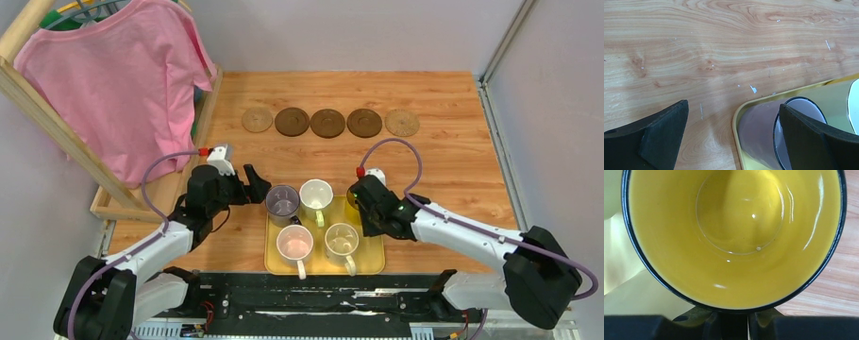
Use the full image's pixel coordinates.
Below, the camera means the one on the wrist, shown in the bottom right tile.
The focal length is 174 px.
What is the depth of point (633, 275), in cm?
17.8
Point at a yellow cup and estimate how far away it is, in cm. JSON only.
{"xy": [738, 225], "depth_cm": 13.2}
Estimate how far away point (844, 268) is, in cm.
16.9
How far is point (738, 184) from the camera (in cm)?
12.7
